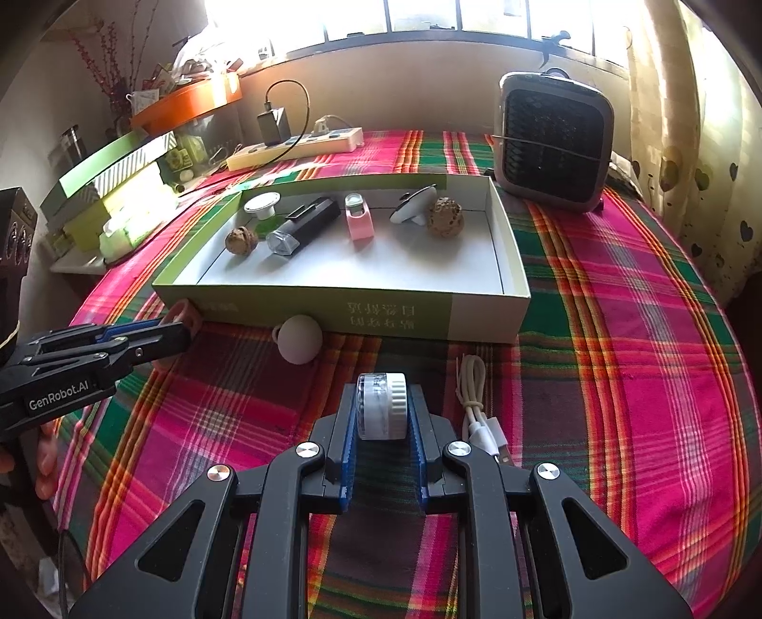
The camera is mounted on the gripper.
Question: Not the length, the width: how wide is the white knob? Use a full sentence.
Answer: To fit around the white knob, the fingers should spread 2.5 centimetres.

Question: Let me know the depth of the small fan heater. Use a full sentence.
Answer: The small fan heater sits 19.5 centimetres from the camera.

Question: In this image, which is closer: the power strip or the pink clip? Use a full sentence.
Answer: Comparing the power strip and the pink clip, the smaller distance from the camera belongs to the pink clip.

